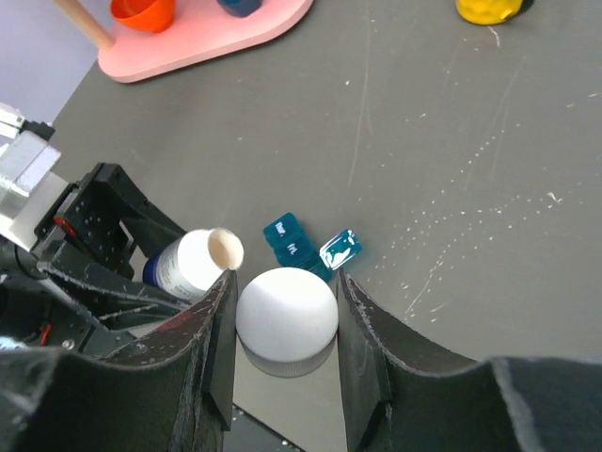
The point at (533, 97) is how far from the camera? about 0.393 metres
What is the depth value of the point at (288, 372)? about 0.128 metres
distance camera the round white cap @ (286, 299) about 0.136 metres
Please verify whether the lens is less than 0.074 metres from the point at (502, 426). yes
